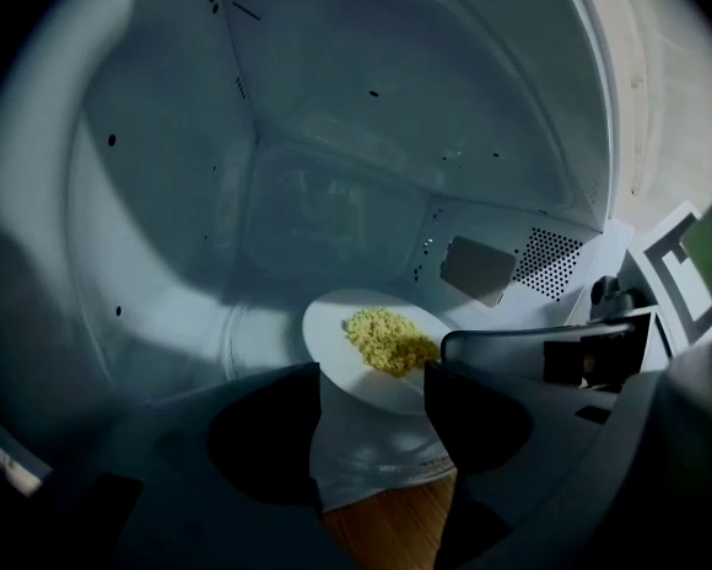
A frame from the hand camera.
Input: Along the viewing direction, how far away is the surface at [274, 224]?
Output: The surface at [274, 224] sits about 0.227 m away.
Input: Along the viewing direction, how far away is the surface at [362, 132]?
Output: The surface at [362, 132] sits about 0.150 m away.
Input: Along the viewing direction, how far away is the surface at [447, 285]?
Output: The surface at [447, 285] sits about 0.253 m away.
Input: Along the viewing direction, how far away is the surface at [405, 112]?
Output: The surface at [405, 112] sits about 0.106 m away.
